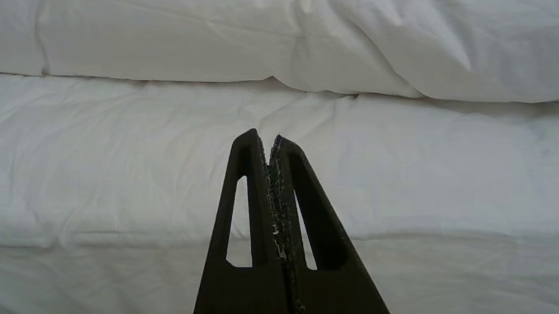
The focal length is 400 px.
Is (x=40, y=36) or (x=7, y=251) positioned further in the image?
(x=40, y=36)

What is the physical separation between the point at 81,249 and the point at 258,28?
282 millimetres

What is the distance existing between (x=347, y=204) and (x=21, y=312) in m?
0.369

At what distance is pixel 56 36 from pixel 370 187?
39.3 centimetres

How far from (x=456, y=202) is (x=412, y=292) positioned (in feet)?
0.326

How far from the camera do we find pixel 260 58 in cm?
43.7

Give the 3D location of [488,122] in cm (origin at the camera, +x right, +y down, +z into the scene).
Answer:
(22.5, -3.7, 45.6)

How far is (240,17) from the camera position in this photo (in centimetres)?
40.8

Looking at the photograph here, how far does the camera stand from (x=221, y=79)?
18.90 inches

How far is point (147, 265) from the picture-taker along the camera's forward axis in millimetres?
371

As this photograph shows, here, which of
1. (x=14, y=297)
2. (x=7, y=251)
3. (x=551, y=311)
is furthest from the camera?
(x=551, y=311)

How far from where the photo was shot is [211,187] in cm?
37.1

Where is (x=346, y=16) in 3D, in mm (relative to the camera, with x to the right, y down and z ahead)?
(63, -136, 396)

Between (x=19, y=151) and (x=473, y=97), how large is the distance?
485 mm

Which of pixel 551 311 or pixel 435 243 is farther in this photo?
pixel 551 311

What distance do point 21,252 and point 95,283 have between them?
7.7 cm

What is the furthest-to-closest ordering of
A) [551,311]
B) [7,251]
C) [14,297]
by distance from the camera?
[551,311] → [14,297] → [7,251]

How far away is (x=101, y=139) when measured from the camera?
0.402 m

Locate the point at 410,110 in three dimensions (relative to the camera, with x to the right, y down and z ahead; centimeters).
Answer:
(14.4, -5.2, 46.1)

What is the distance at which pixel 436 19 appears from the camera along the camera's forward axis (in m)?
0.386

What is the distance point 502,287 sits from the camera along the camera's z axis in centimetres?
40.7

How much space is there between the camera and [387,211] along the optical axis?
14.84 inches

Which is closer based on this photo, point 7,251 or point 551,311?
point 7,251
